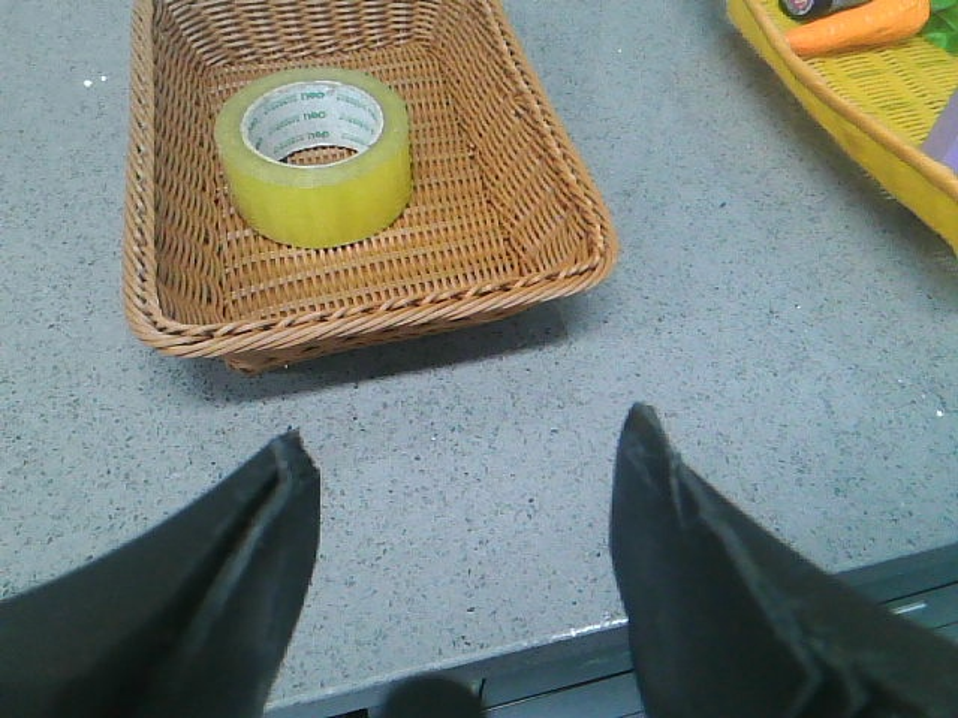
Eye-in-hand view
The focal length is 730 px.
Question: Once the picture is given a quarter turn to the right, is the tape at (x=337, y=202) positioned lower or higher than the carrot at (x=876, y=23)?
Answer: higher

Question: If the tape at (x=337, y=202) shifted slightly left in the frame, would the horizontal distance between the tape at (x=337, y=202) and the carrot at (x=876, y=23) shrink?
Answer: no

